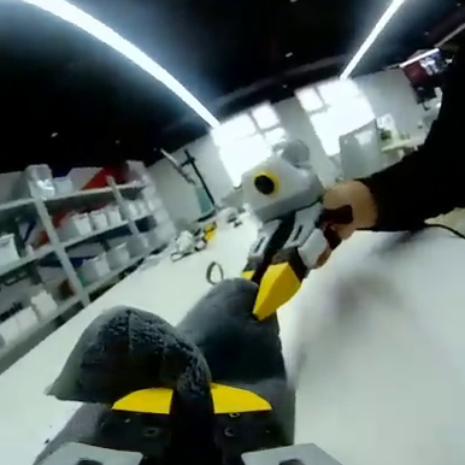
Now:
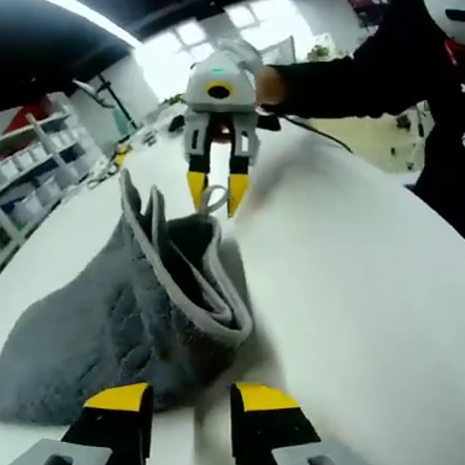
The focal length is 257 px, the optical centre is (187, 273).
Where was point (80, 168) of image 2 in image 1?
[152, 240]
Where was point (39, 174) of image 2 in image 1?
[111, 237]
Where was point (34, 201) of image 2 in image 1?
[103, 263]
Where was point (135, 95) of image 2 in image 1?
[214, 176]
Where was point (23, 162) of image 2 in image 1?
[98, 222]
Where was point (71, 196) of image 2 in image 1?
[151, 265]
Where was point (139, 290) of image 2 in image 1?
moved
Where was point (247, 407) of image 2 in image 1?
on the gripper
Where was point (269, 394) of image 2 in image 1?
on the gripper
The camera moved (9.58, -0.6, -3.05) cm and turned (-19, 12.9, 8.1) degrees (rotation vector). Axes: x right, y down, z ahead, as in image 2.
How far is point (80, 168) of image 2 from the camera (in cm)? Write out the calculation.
Match in image 1: (152, 240)
Lens distortion: too large to triangulate
Depth: about 376.3 cm
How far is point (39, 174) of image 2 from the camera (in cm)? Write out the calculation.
Match in image 1: (111, 237)
Lens distortion: too large to triangulate
Depth: about 336.0 cm
